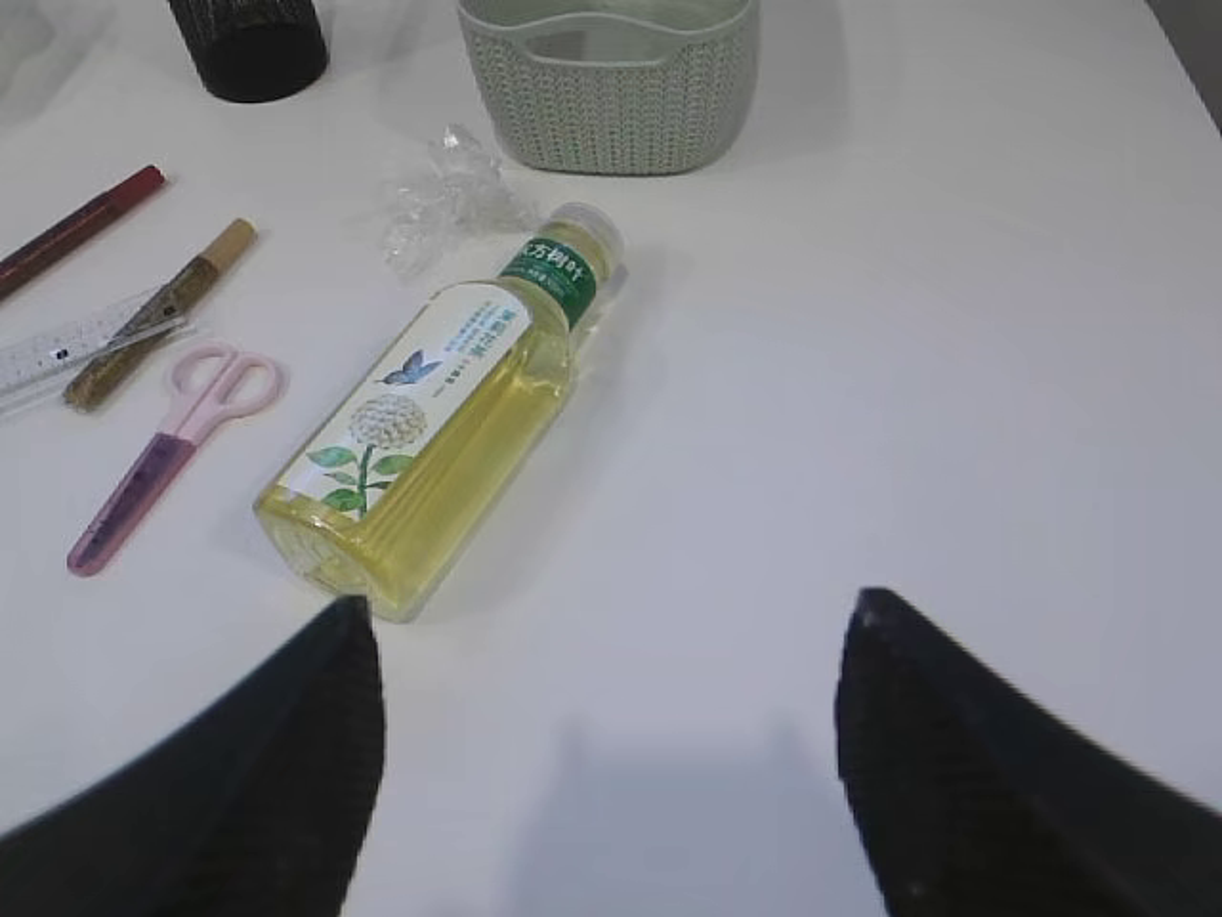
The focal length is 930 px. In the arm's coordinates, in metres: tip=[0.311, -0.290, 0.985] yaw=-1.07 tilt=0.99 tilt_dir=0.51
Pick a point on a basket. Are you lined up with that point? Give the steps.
Basket: pixel (596, 86)
Going straight down, the gripper lands at: (608, 864)
Gap right in the picture ≈ 0.001 m
Gap up in the picture ≈ 0.344 m
Picture right, in the arm's axes = (cos(yaw), sin(yaw)) = (cos(-1.07), sin(-1.07)) = (0.480, -0.877)
Picture up, in the arm's axes = (-sin(yaw), cos(yaw)) = (0.877, 0.480)
Move = gap right × picture right + gap up × picture up = 0.001 × (0.480, -0.877) + 0.344 × (0.877, 0.480) = (0.302, 0.164) m
New position = tip + move = (0.311, -0.290) + (0.302, 0.164) = (0.613, -0.126) m
Distance to move = √(0.302² + 0.164²) = 0.344 m
Lined up (within 0.02 m)? 0.344 ≥ 0.02, so no
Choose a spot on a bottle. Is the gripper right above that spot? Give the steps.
Bottle: pixel (371, 511)
Going straight down, the gripper lands at: (608, 864)
Gap right in the picture ≈ -0.079 m
Gap up in the picture ≈ 0.105 m
Picture right, in the arm's axes = (cos(yaw), sin(yaw)) = (cos(-1.07), sin(-1.07)) = (0.480, -0.877)
Picture up, in the arm's axes = (-sin(yaw), cos(yaw)) = (0.877, 0.480)
Move = gap right × picture right + gap up × picture up = -0.079 × (0.480, -0.877) + 0.105 × (0.877, 0.480) = (0.054, 0.120) m
New position = tip + move = (0.311, -0.290) + (0.054, 0.120) = (0.365, -0.170) m
Distance to move = √(0.054² + 0.120²) = 0.132 m
Lined up (within 0.02 m)? 0.132 ≥ 0.02, so no
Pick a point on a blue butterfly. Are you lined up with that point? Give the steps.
Blue butterfly: pixel (413, 371)
Going straight down, the gripper lands at: (608, 864)
Gap right in the picture ≈ -0.072 m
Gap up in the picture ≈ 0.167 m
Picture right, in the arm's axes = (cos(yaw), sin(yaw)) = (cos(-1.07), sin(-1.07)) = (0.480, -0.877)
Picture up, in the arm's axes = (-sin(yaw), cos(yaw)) = (0.877, 0.480)
Move = gap right × picture right + gap up × picture up = -0.072 × (0.480, -0.877) + 0.167 × (0.877, 0.480) = (0.112, 0.143) m
New position = tip + move = (0.311, -0.290) + (0.112, 0.143) = (0.423, -0.147) m
Distance to move = √(0.112² + 0.143²) = 0.182 m
Lined up (within 0.02 m)? 0.182 ≥ 0.02, so no
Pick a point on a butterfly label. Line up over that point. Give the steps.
Butterfly label: pixel (472, 323)
Going straight down, the gripper lands at: (608, 864)
Gap right in the picture ≈ -0.051 m
Gap up in the picture ≈ 0.191 m
Picture right, in the arm's axes = (cos(yaw), sin(yaw)) = (cos(-1.07), sin(-1.07)) = (0.480, -0.877)
Picture up, in the arm's axes = (-sin(yaw), cos(yaw)) = (0.877, 0.480)
Move = gap right × picture right + gap up × picture up = -0.051 × (0.480, -0.877) + 0.191 × (0.877, 0.480) = (0.143, 0.136) m
New position = tip + move = (0.311, -0.290) + (0.143, 0.136) = (0.454, -0.154) m
Distance to move = √(0.143² + 0.136²) = 0.197 m
Lined up before moving (within 0.02 m)? 0.197 ≥ 0.02, so no
